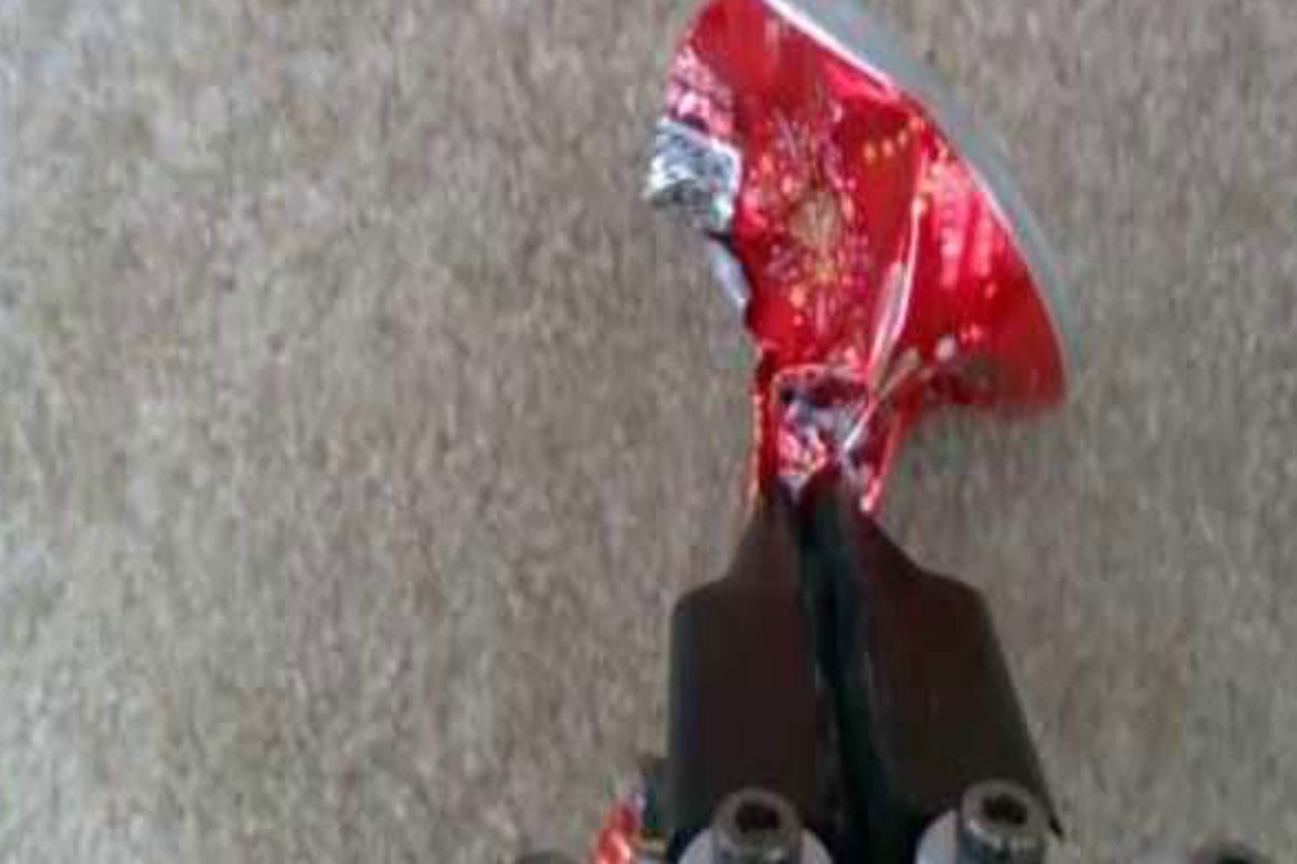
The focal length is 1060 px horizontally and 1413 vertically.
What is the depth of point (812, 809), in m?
0.095
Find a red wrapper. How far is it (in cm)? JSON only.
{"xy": [882, 250], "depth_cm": 13.4}
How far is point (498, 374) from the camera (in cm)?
16.3
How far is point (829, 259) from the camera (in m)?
0.136
